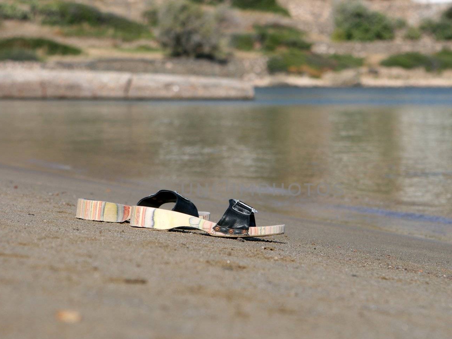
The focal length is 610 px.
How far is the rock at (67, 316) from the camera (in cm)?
229.5
